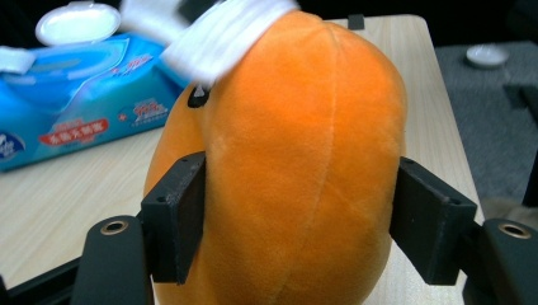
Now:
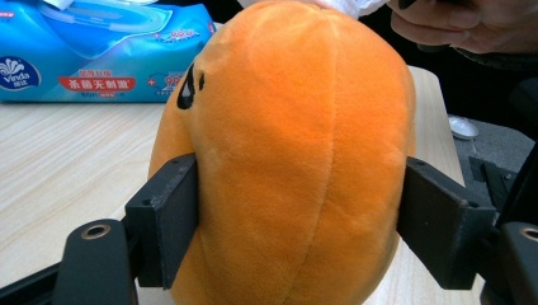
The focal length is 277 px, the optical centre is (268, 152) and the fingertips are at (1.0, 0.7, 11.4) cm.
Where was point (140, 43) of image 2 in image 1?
[98, 85]
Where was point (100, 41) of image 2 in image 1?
[63, 93]
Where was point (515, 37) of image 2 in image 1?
out of view
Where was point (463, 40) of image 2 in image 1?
out of view
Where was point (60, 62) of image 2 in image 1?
[34, 124]
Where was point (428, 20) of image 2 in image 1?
out of view
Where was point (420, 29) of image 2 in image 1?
out of view
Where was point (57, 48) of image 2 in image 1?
[27, 112]
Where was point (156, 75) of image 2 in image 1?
[125, 109]
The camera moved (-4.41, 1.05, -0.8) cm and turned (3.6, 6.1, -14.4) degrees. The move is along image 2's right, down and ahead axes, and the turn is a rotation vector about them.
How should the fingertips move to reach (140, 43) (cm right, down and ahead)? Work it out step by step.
Match in image 1: (98, 85)
Lens distortion: small
Without the rotation = (98, 85) rotated by (-3.6, -6.1, 14.4) degrees = (80, 53)
Disparity in x = 80 - 140 = -60 px
Pixels from centre = 80 - 268 = -188 px
Depth = (focal length * move right - pixels from centre * move ahead) / disparity = (277 * (-4.41) - (-188) * (-0.8)) / (-60) = (-1221.57 - 150.4) / (-60) = -1371.97 / (-60) = 22.9 cm
Right of the camera ~ -10.7 cm
Down from the camera ~ -9.1 cm
Offset = (right, down, depth) - fingertips = (-10.7, -9.1, 22.9) - (1.0, 0.7, 11.4) = (-11.7, -9.8, 11.5) cm
Between the fingers? no
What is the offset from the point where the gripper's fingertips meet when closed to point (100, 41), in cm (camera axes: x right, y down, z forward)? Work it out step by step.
Match in image 1: (63, 93)
Lens distortion: small
Without the rotation = (63, 93) rotated by (-3.6, -6.1, 14.4) degrees = (39, 50)
Disparity in x = 39 - 100 = -61 px
Pixels from centre = 39 - 268 = -229 px
Depth = (focal length * move right - pixels from centre * move ahead) / disparity = (277 * (-4.41) - (-229) * (-0.8)) / (-61) = (-1221.57 - 183.2) / (-61) = -1404.77 / (-61) = 23.0 cm
Right of the camera ~ -14.1 cm
Down from the camera ~ -9.4 cm
Offset = (right, down, depth) - fingertips = (-14.1, -9.4, 23.0) - (1.0, 0.7, 11.4) = (-15.1, -10.1, 11.6) cm
Between the fingers? no
